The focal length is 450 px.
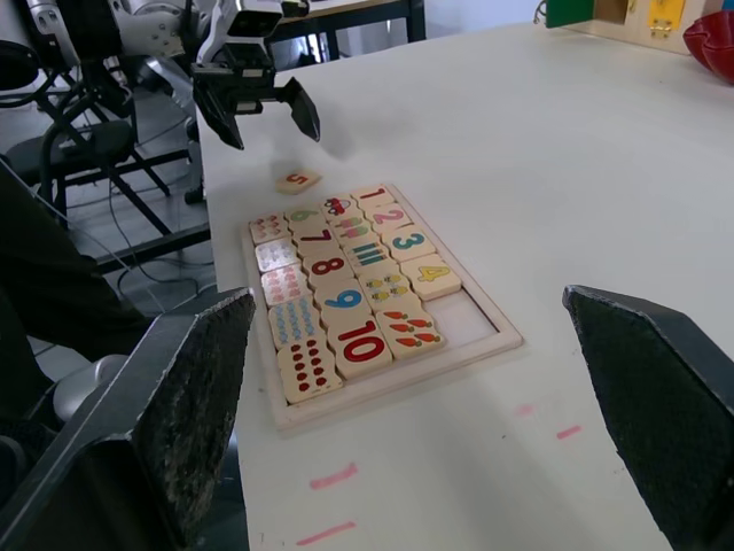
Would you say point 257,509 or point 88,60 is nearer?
point 257,509

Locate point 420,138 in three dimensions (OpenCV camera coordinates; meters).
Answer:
(0.053, -0.137, 0.444)

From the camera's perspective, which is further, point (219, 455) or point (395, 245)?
point (395, 245)

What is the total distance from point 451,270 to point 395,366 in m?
0.08

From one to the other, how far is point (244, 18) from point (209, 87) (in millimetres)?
67

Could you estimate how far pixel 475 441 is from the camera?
0.625 ft

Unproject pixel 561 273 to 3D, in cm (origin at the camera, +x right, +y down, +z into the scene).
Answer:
(11.6, -0.1, 26.3)

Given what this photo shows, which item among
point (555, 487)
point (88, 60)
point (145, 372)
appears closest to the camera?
point (145, 372)

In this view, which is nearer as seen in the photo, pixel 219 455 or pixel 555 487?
pixel 219 455

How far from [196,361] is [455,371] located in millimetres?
169

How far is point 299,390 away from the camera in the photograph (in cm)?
21.8

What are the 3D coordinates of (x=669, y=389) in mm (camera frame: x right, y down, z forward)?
(47, 18, 68)

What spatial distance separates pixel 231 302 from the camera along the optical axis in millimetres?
90

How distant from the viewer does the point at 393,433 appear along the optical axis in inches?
7.84

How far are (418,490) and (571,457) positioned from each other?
64mm

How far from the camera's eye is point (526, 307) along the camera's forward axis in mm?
247

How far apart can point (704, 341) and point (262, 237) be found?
300 millimetres

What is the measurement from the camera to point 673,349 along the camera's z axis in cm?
6.7

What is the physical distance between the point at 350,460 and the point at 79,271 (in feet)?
3.52

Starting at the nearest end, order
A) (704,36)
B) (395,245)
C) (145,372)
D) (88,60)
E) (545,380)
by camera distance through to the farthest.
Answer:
(145,372), (545,380), (395,245), (88,60), (704,36)

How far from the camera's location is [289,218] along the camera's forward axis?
1.147ft

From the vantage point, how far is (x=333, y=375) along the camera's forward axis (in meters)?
0.22

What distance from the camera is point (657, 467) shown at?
72 millimetres
